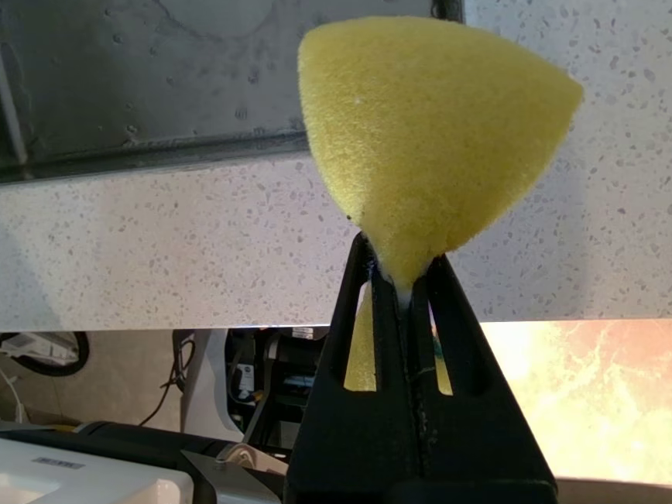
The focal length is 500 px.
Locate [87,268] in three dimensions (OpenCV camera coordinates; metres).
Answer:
(-0.170, 0.011, 0.342)

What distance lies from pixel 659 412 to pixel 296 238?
122.8 cm

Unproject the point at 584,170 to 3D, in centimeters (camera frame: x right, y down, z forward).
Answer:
(13.0, -4.3, 25.8)

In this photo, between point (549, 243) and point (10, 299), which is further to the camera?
point (10, 299)

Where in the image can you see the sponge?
[426,131]

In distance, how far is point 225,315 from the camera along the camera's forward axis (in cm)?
32.7

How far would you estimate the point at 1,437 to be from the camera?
0.428 meters

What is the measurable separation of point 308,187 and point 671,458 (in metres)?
1.302

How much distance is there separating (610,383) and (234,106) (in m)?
1.114

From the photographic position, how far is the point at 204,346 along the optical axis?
1.149m

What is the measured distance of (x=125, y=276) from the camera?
33.7 centimetres

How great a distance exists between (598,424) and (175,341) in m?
1.049

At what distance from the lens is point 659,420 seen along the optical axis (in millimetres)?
1155

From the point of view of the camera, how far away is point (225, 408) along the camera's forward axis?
3.754 ft

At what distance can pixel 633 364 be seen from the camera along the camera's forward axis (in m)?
1.159

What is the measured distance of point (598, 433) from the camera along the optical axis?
3.918 feet

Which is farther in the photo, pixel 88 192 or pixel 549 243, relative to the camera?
pixel 88 192

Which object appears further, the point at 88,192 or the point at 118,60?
the point at 118,60
